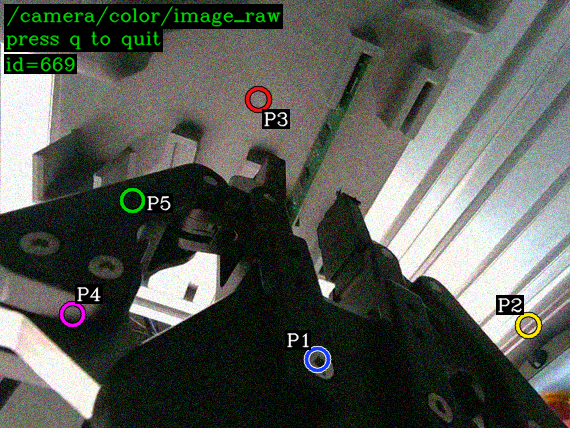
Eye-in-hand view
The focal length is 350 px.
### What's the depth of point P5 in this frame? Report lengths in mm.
90

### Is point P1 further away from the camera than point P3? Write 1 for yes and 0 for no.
0

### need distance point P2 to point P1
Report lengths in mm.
319

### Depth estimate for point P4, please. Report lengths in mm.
65

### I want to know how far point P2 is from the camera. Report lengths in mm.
300

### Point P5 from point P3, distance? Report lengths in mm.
133

